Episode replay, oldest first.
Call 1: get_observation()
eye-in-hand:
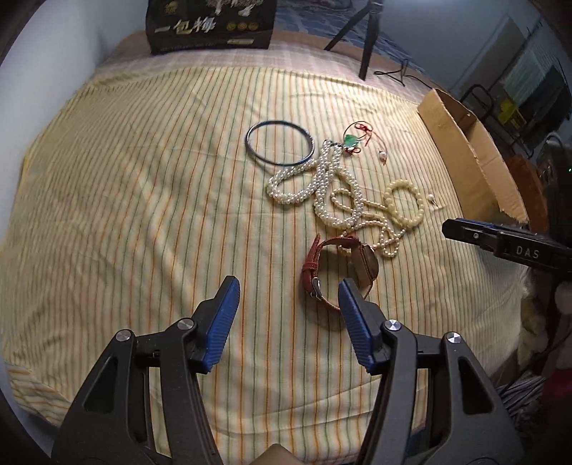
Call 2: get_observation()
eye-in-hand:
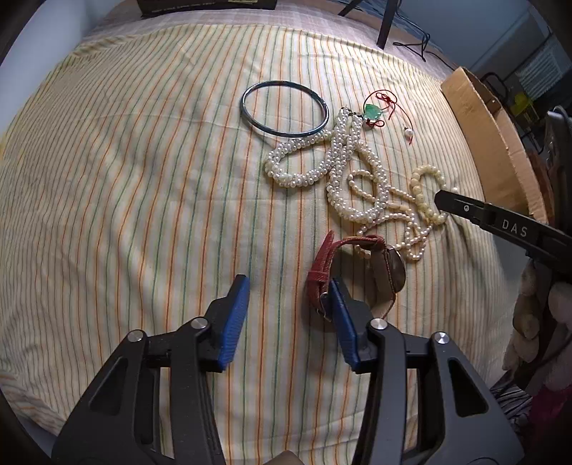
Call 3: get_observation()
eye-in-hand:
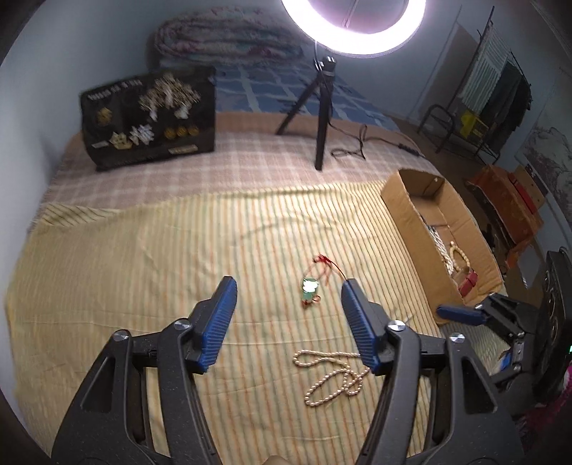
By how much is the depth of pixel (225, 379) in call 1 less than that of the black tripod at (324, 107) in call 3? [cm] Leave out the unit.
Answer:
21.2
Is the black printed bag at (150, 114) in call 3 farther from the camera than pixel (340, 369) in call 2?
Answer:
yep
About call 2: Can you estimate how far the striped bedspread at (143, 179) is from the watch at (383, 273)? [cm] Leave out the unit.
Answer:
16.3
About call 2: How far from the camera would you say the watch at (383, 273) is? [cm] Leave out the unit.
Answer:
12.4
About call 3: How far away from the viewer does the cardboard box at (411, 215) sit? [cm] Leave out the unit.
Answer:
28.8
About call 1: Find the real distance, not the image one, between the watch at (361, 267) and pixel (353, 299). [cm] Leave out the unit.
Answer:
7.7
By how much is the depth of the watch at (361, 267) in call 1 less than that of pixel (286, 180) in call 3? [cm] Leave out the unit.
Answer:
17.9
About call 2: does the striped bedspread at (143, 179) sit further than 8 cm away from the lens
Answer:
yep
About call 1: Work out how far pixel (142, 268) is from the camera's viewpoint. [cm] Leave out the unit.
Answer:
13.9
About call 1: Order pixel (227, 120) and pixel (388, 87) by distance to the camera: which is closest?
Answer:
pixel (227, 120)
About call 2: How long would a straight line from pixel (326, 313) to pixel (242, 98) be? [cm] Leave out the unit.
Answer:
16.0
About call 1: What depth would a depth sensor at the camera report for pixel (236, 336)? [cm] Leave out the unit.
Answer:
13.8
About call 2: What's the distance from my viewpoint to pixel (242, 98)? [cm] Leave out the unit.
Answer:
14.8
